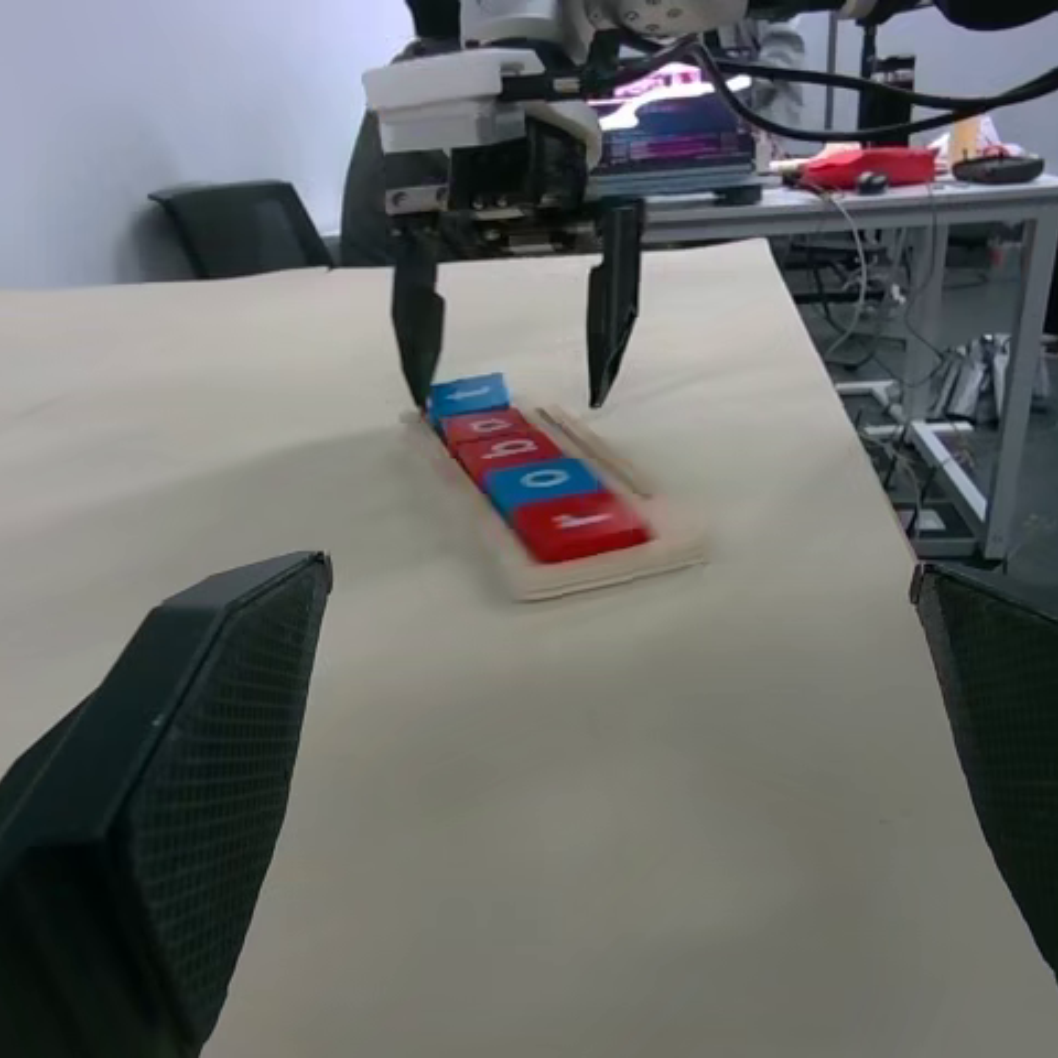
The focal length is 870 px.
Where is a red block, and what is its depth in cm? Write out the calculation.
Pixel: (578, 527)
Edge pixels: (520, 538), (635, 515)
Span in pixels = √((635 − 520)² + (538 − 515)²) = 117 px
Physical span ≈ 3.6 cm
Distance = focal length × physical span / span in pixels = 870 × 3.6 / 117 = 26.8 cm
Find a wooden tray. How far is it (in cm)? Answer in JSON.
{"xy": [682, 545], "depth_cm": 25.9}
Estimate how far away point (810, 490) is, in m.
0.295
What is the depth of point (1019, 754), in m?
0.079
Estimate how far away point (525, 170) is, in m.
0.307
